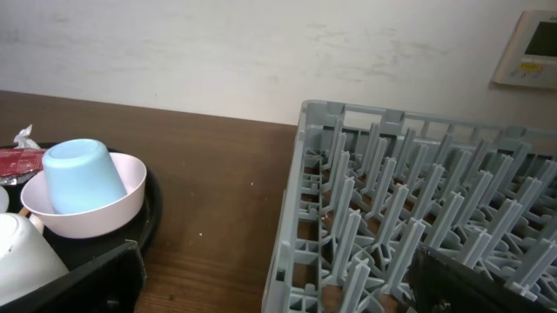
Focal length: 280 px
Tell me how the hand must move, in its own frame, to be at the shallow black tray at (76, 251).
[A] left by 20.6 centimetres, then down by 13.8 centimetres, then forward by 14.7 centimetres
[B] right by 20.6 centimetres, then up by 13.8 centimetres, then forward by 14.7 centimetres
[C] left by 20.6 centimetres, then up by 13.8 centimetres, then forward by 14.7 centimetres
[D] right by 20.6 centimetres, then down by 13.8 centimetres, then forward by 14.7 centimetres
[A]
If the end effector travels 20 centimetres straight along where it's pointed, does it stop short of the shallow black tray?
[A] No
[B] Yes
[A]
